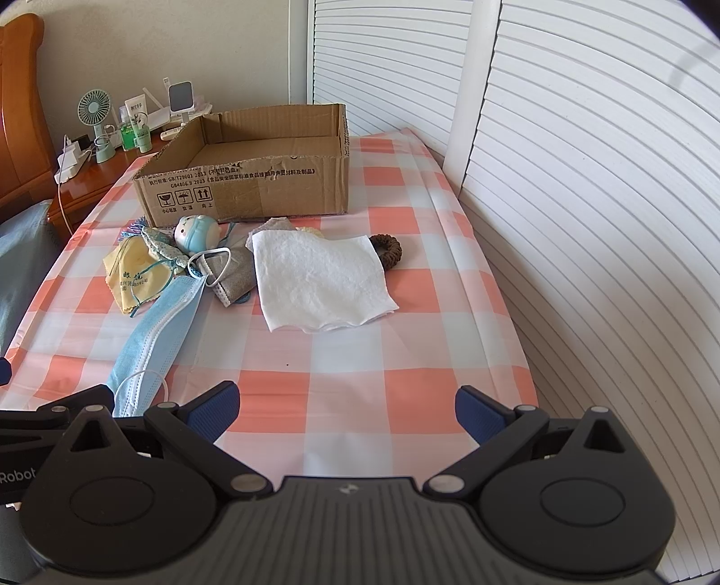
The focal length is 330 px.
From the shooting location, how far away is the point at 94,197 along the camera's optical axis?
557mm

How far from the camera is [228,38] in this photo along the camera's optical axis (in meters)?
0.741

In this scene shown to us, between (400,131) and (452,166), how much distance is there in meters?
0.184

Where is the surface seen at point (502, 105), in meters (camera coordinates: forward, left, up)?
(0.351, -0.197, 0.267)

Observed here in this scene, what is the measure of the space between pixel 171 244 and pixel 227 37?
0.904 m

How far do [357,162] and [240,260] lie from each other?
0.892ft

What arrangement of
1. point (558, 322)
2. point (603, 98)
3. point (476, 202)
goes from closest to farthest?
point (603, 98)
point (558, 322)
point (476, 202)

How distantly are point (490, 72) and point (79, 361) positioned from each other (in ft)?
1.937

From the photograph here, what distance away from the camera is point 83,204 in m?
0.550

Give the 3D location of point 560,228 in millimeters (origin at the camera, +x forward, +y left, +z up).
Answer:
(349, -256, 99)

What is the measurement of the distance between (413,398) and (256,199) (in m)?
0.268

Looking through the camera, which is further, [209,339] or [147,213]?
[147,213]

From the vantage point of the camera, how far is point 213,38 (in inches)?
28.25

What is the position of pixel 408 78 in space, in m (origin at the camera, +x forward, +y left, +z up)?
(0.540, -0.108, 0.451)

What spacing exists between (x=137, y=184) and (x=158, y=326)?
0.196m

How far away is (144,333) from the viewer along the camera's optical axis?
9.33 inches

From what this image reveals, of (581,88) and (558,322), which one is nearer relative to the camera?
(581,88)

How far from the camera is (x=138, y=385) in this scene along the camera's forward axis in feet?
0.683

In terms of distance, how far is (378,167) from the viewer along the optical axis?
0.473 metres

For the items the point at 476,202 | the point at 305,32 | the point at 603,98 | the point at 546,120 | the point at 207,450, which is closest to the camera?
the point at 207,450

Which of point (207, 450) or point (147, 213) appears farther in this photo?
point (147, 213)

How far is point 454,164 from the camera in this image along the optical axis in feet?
1.575

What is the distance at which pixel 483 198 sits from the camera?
455mm
